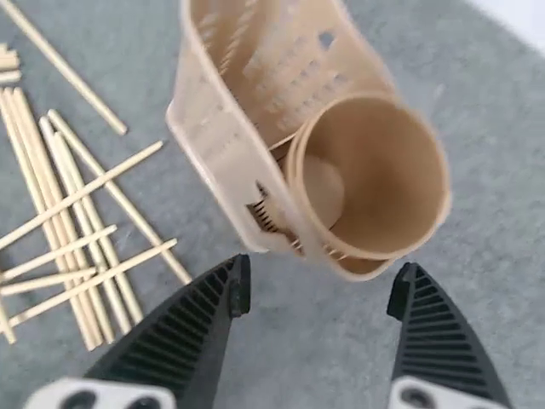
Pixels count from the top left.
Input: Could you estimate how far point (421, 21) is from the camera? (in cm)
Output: About 39.5 cm from the camera.
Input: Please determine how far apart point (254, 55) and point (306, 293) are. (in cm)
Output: About 19.8 cm apart.
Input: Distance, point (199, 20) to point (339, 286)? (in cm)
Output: 24.9 cm or so.
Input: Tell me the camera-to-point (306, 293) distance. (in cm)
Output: Point (306, 293) sits about 33.6 cm away.
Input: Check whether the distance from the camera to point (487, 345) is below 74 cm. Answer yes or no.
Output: yes
